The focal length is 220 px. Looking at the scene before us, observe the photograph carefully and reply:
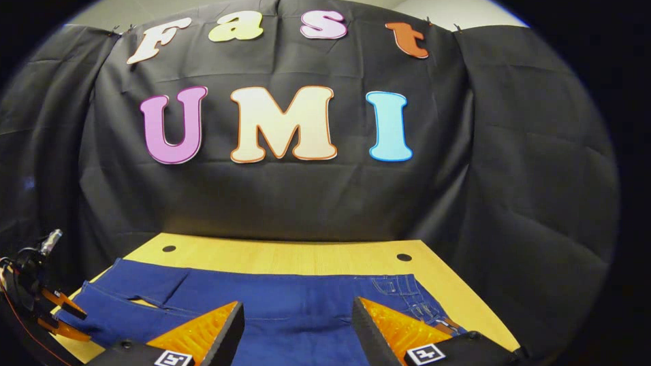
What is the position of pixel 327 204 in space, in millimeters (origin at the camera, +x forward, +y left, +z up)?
(712, -9, -79)

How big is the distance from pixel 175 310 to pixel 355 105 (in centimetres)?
83.1

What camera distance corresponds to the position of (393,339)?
0.279 feet

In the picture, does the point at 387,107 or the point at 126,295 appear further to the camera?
the point at 387,107

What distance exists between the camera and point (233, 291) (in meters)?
0.432

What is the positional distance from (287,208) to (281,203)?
28mm

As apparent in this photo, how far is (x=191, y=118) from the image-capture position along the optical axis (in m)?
0.591

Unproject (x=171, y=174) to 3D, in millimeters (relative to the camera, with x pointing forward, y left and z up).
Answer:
(610, 517, 50)

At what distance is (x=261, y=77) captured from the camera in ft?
2.058

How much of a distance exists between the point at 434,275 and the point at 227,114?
0.835m

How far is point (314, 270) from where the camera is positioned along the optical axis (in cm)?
55.8

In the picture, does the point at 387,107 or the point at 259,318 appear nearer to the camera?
the point at 259,318

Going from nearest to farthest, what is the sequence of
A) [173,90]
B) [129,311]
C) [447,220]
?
[129,311] < [173,90] < [447,220]

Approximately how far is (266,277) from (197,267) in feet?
0.718

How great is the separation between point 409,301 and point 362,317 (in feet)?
1.295

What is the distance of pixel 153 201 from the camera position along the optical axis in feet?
2.005

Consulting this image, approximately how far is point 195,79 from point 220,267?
718 millimetres

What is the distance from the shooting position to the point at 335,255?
65.0 cm

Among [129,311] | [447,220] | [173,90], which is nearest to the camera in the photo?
[129,311]

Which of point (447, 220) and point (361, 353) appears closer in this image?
point (361, 353)

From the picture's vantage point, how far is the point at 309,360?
0.254 m

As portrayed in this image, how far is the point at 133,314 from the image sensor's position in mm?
247

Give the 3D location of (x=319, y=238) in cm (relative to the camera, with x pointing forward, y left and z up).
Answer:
(73.3, 1.8, -21.7)
